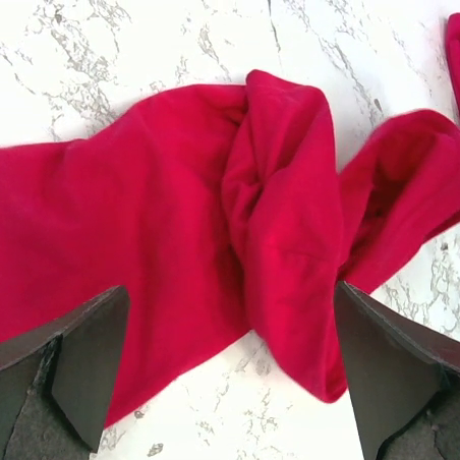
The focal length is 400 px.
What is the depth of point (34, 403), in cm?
8.0
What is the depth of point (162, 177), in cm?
26.5
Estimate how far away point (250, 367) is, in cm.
29.1
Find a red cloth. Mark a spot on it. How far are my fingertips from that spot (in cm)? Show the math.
Where the fingertips would meet: at (229, 295), depth ≈ 14.9 cm
Red cloth: at (209, 204), depth ≈ 28.5 cm
Forward = object depth - fingertip depth = 28.5 - 14.9 = 13.6 cm
Right of the fingertips ≈ -1.6 cm
Down from the fingertips ≈ -4.8 cm
Distance = √(forward² + right² + down²) = √(13.6² + (-1.6)² + (-4.8)²) = 14.5 cm
